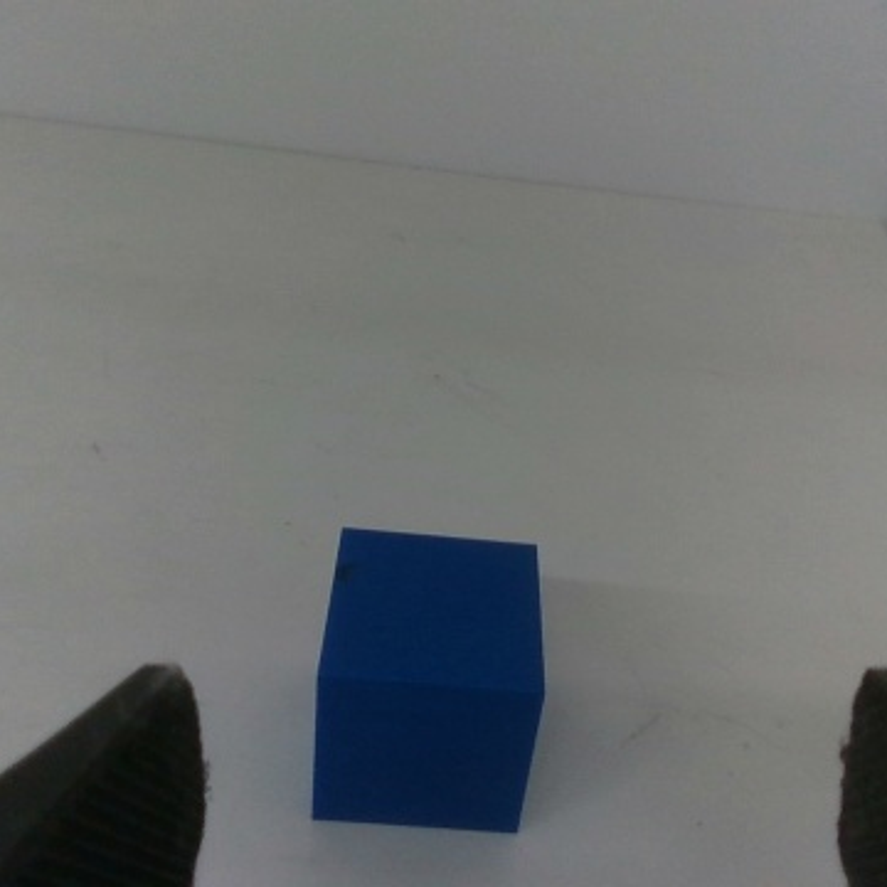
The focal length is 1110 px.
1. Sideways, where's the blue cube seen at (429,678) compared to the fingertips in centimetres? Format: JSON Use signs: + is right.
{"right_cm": -1.4}
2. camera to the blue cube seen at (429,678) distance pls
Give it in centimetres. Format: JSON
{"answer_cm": 23.8}
